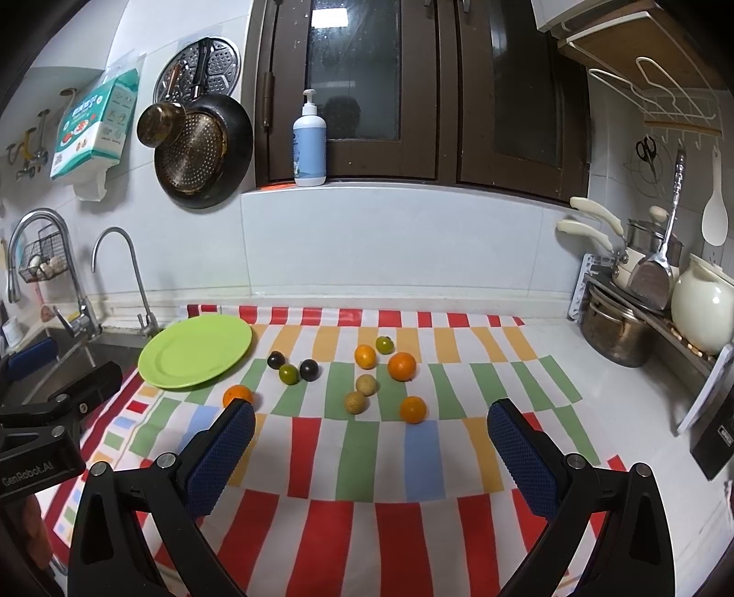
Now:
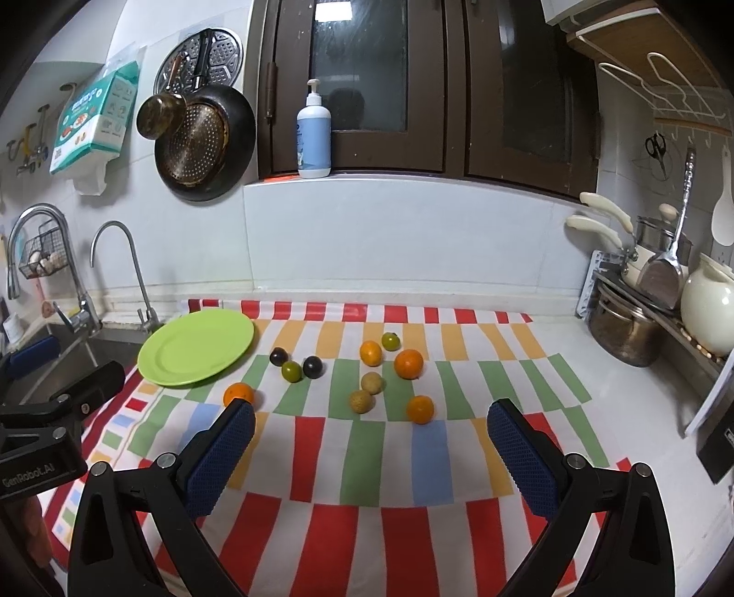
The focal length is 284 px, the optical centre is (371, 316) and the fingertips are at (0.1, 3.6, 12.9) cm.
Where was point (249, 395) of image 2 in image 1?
[248, 396]
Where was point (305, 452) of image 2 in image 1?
[302, 451]
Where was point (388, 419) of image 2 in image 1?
[382, 419]
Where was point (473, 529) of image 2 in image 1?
[465, 524]
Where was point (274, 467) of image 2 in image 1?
[272, 466]
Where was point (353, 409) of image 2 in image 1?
[347, 410]
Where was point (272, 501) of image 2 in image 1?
[270, 497]
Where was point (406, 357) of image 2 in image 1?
[399, 360]
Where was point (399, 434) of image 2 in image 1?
[392, 433]
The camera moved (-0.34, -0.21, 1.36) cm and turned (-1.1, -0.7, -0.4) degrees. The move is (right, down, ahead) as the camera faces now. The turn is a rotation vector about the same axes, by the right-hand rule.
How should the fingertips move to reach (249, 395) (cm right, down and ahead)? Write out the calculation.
Same point in image 1: (248, 396)
Lens distortion: small
Corrected for the turn = (248, 396) rotated by (1.1, 0.7, 0.4) degrees = (252, 389)
Disparity in y = 389 − 395 = -6 px, too small to triangulate
Depth by eye ≈ 30.7 cm
Right of the camera ≈ -14.6 cm
Down from the camera ≈ 9.4 cm
From the fingertips = (right, down, depth) − fingertips = (-14.6, 9.4, 30.7) − (0.1, 3.6, 12.9) = (-14.7, 5.8, 17.8) cm
If I closed now, would that point be between the fingertips? no
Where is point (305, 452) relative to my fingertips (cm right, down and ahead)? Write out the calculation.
Same point in image 1: (302, 451)
Lens distortion: too large to triangulate
Depth by eye ≈ 27.0 cm
Right of the camera ≈ -7.0 cm
Down from the camera ≈ 14.5 cm
From the fingertips = (right, down, depth) − fingertips = (-7.0, 14.5, 27.0) − (0.1, 3.6, 12.9) = (-7.1, 10.9, 14.1) cm
If I closed now, would that point be between the fingertips? no
